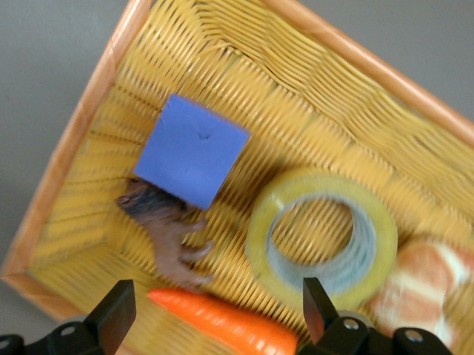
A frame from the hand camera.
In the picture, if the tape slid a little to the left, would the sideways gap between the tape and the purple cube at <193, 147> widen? no
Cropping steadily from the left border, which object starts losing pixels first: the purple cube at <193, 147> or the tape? the purple cube
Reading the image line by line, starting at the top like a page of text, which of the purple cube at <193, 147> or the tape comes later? the tape
